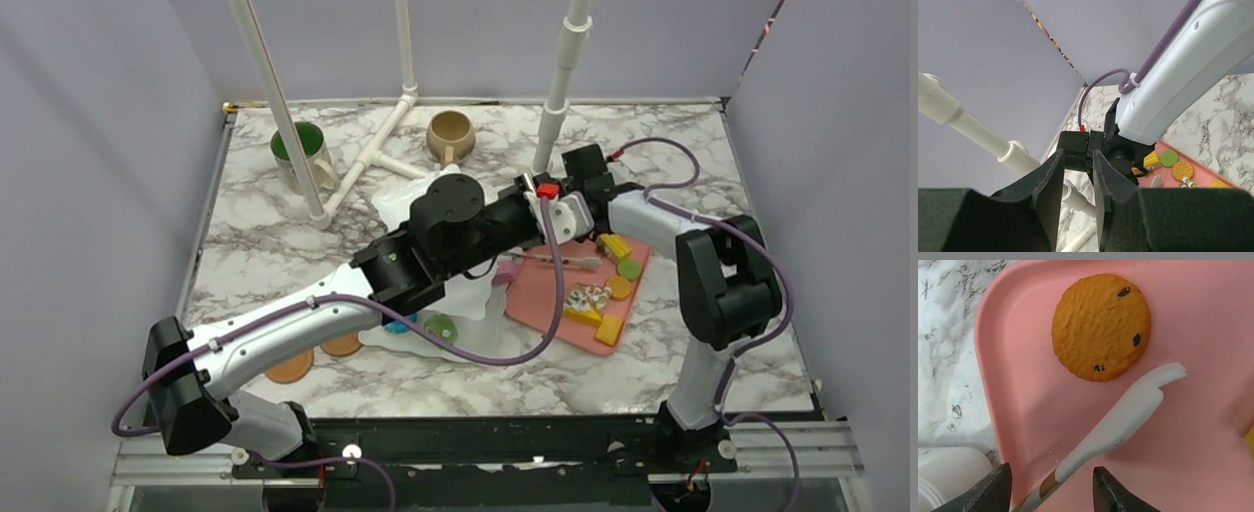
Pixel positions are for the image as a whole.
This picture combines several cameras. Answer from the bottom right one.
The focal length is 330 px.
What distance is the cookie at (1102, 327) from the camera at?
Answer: 13.2 cm.
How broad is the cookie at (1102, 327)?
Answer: 4.1 cm.
